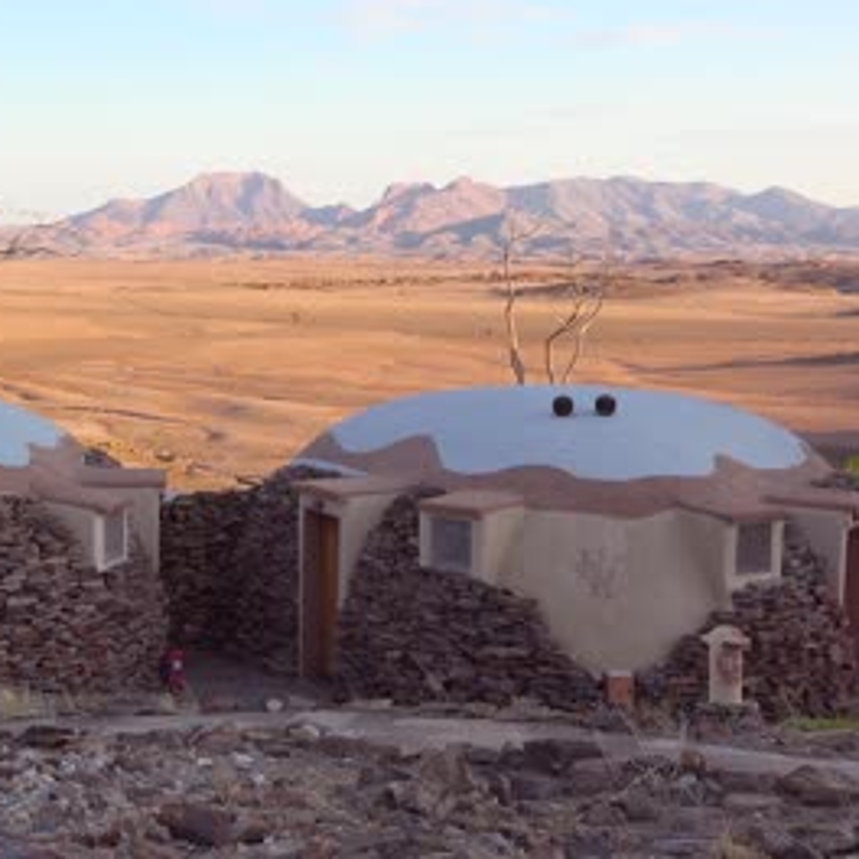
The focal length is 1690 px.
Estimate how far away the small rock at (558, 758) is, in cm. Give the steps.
Edges: (523, 756), (602, 756)
Actual size ≈ 38.8 cm
Size in pixels = 602 - 523 = 79 px
Depth = focal length · actual size / size in pixels = 1690 · 38.8 / 79 = 830.0 cm
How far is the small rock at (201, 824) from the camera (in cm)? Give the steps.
Edges: (157, 816), (235, 831)
Actual size ≈ 33.8 cm
Size in pixels = √((235 - 157)² + (831 - 816)²) = 79 px
Depth = focal length · actual size / size in pixels = 1690 · 33.8 / 79 = 723.1 cm
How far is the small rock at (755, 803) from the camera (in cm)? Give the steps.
Edges: (721, 802), (782, 802)
Actual size ≈ 27.1 cm
Size in pixels = 782 - 721 = 61 px
Depth = focal length · actual size / size in pixels = 1690 · 27.1 / 61 = 750.8 cm
